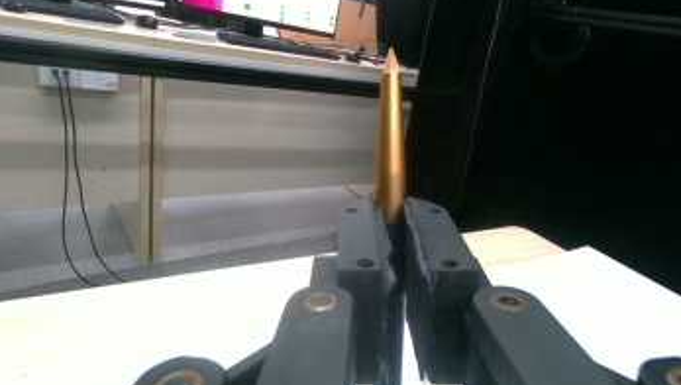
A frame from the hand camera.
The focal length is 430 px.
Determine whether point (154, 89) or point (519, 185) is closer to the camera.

Looks like point (154, 89).

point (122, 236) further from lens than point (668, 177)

Yes.

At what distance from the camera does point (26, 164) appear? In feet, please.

Around 3.7 ft.

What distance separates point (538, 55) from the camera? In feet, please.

I'd say 4.6 ft.

